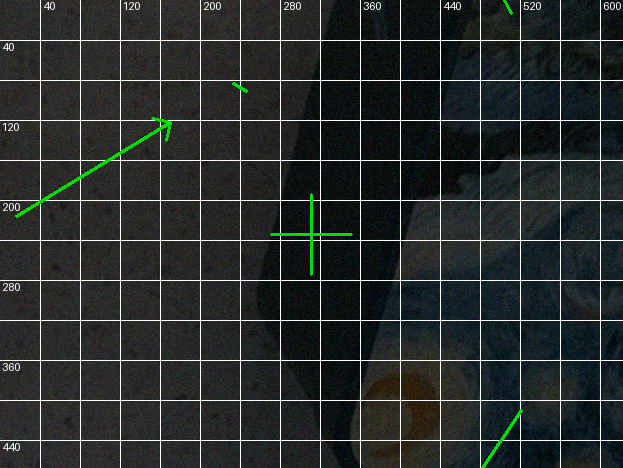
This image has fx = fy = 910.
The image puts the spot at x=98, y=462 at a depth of 0.260 m.
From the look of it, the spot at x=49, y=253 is 0.236 m from the camera.
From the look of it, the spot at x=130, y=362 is 0.253 m from the camera.
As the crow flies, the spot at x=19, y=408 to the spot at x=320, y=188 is 0.102 m.
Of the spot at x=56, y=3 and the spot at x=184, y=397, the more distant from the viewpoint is the spot at x=184, y=397.
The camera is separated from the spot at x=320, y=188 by 0.217 m.
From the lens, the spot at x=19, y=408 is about 0.248 m away.
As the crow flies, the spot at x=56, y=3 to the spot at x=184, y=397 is 0.113 m.
